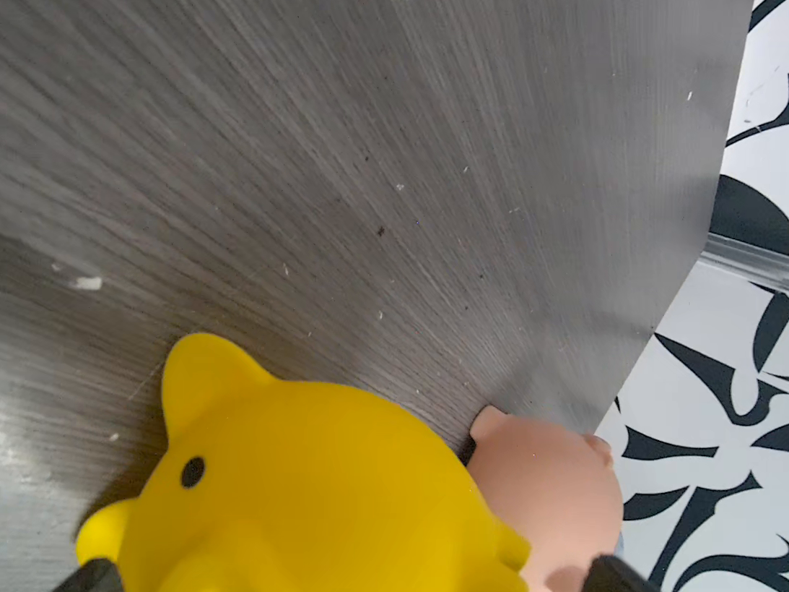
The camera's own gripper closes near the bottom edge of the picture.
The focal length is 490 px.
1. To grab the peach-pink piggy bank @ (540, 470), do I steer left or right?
Right
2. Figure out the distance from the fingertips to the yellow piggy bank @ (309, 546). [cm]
1.1 centimetres
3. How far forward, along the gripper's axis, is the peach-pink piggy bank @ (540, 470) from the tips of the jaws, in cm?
16.2 centimetres
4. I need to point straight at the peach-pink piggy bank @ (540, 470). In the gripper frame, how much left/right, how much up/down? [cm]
Right: 12.1 centimetres; down: 12.8 centimetres
